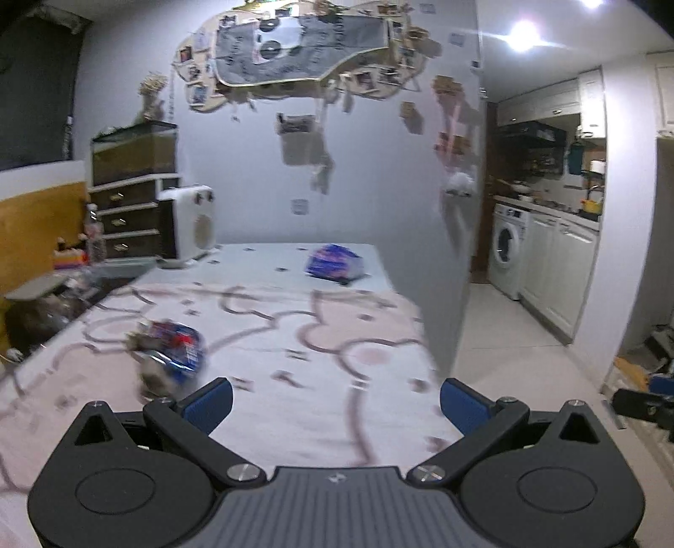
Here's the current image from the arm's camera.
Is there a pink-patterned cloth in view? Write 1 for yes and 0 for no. 1
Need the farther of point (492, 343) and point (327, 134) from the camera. point (492, 343)
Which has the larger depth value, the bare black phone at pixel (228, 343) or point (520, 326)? no bare black phone in this image
